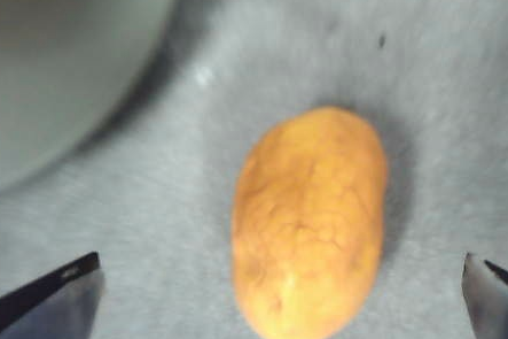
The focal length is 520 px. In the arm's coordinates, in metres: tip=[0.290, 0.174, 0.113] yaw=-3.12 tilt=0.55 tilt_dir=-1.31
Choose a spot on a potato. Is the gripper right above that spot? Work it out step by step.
Potato: pixel (307, 223)
Spot straight below the gripper: (302, 263)
Error right in the image: about 0.001 m
Error up in the image: about 0.013 m
Image right, in the arm's axes = (cos(yaw), sin(yaw)) = (cos(-3.12), sin(-3.12)) = (-1.000, -0.022)
Image up, in the arm's axes = (-sin(yaw), cos(yaw)) = (0.022, -1.000)
Move = error right * image right + error up * image up = 0.001 * (-1.000, -0.022) + 0.013 * (0.022, -1.000) = (-0.001, -0.013) m
Goal = tip + move = (0.290, 0.174) + (-0.001, -0.013) = (0.289, 0.161) m
Length of the move = sqrt((-0.001)^2 + (-0.013)^2) = 0.013 m
Lined up (within 0.02 m)? 0.013 < 0.02, so yes
